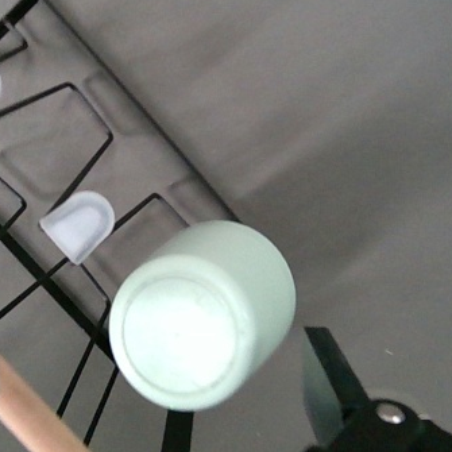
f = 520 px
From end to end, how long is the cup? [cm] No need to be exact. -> 8 centimetres
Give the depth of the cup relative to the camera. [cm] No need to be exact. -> 19 centimetres
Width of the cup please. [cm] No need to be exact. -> 6 centimetres
